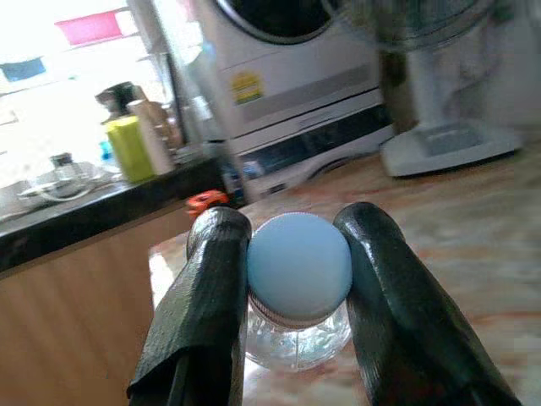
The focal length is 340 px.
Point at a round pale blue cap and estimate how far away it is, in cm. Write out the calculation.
Pixel: (299, 255)
Opposite edges: (299, 213), (299, 320)
Apparent span = 320 - 213 = 107 px
Real span: about 2.8 cm
Depth = focal length * real span / apparent span = 340 * 2.8 / 107 = 8.9 cm
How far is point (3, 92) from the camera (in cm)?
129.4
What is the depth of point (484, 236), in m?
0.403
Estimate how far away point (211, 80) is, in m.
0.973
